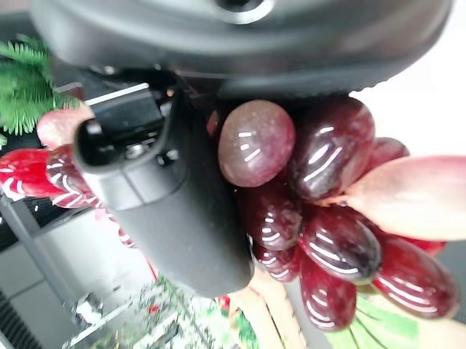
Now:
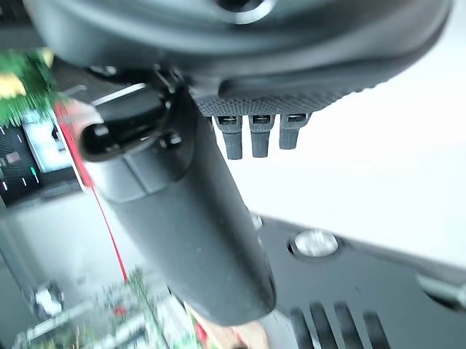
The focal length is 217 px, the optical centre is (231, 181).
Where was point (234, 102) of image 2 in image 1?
moved
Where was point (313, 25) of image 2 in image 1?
on the gripper
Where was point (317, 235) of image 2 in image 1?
hidden
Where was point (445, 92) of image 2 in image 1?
out of view
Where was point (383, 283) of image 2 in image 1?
hidden
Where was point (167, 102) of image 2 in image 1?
on the gripper
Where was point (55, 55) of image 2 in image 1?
on the gripper
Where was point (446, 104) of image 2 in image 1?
out of view
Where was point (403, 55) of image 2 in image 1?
on the gripper
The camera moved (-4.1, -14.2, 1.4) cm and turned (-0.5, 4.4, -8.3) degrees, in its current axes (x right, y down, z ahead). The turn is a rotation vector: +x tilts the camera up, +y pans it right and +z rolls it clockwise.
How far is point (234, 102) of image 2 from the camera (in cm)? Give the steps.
In image 1: it moved, so can't triangulate
Estimated depth ≈ 8.1 cm
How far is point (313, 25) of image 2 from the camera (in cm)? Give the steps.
In image 1: it moves with the camera, so can't triangulate
Estimated depth ≈ 4.2 cm
